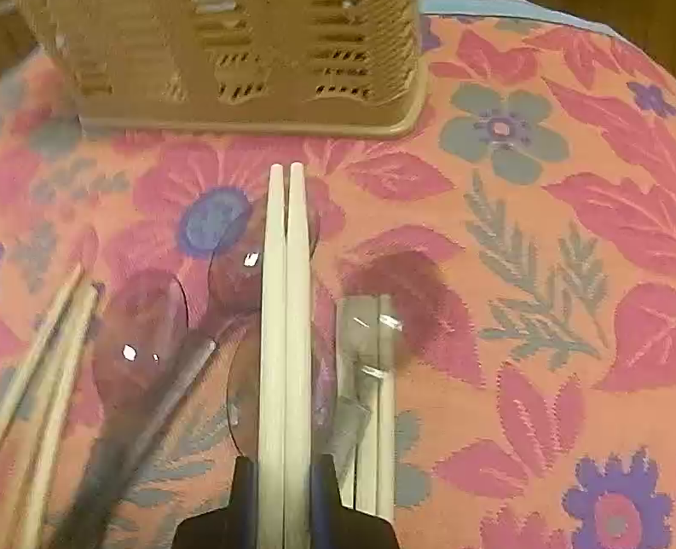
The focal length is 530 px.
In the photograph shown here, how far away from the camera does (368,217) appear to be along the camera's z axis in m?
0.205

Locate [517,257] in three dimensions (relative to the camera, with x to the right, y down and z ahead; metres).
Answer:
(0.067, -0.008, 0.189)

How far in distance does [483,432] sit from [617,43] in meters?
0.259

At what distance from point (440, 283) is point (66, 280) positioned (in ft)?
0.501

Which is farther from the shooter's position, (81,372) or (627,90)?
(627,90)

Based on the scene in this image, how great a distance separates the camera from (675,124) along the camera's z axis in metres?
0.227

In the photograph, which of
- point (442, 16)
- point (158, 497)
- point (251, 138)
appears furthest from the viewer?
point (442, 16)

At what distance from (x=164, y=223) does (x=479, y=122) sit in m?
0.149

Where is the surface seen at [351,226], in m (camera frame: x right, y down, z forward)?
(0.005, -0.019, 0.203)

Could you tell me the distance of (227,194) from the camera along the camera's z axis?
22.0cm

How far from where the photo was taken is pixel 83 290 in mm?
199

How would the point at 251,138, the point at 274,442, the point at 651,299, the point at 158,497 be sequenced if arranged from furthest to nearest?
the point at 251,138, the point at 651,299, the point at 158,497, the point at 274,442

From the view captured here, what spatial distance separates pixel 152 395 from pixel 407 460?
89mm

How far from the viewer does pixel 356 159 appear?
0.735 feet

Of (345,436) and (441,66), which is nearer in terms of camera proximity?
(345,436)

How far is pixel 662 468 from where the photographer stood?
0.139m

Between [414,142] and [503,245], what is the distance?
6.5 cm

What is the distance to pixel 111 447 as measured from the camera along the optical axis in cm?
16.0

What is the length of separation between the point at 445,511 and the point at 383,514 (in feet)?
0.065

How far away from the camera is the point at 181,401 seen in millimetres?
168

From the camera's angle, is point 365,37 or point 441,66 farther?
point 441,66

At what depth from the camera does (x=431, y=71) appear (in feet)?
0.844

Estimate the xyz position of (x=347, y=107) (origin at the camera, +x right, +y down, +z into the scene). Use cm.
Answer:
(0.5, -7.4, 22.3)
